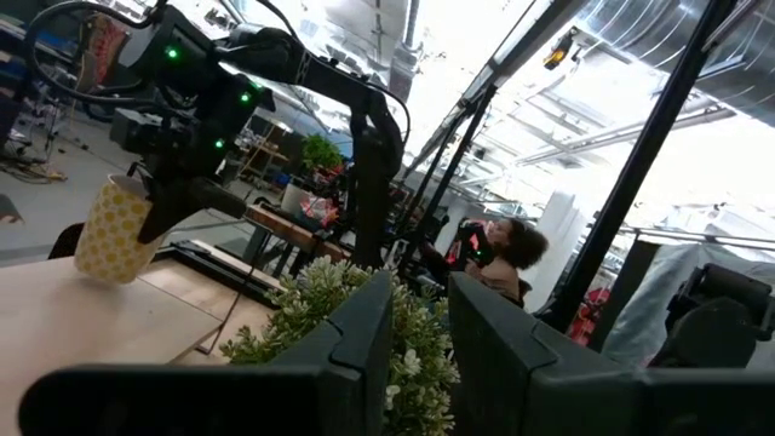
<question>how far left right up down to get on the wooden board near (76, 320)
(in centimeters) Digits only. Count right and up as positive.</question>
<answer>-31, -16</answer>
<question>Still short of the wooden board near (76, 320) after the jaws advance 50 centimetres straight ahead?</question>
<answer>no</answer>
